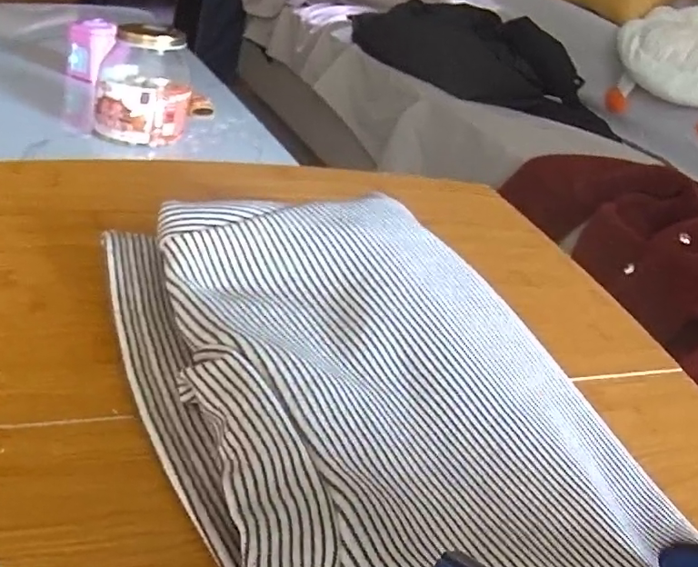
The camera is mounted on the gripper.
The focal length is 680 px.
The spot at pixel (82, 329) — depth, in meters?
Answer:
Depth: 0.30 meters.
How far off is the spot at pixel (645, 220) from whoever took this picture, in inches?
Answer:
It's roughly 37 inches from the lens.
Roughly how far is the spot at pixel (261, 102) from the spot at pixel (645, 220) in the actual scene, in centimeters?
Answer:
Around 170 centimeters, point to point.
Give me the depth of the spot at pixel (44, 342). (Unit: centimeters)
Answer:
Roughly 29 centimeters.
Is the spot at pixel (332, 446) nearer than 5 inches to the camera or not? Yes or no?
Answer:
no
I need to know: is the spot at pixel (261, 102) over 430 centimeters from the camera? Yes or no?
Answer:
no
